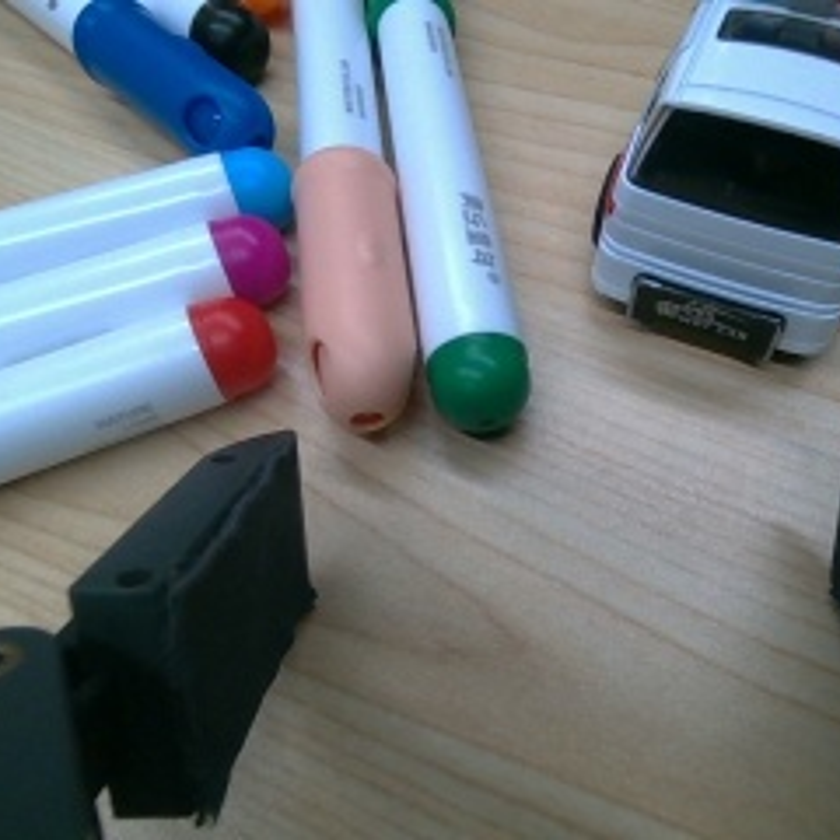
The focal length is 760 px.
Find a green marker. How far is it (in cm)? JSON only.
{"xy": [474, 348], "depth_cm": 10.5}
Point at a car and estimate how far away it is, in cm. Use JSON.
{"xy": [736, 236], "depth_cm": 10.9}
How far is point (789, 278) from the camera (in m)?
0.111
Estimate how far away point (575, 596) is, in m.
0.106
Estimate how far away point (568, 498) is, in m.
0.113
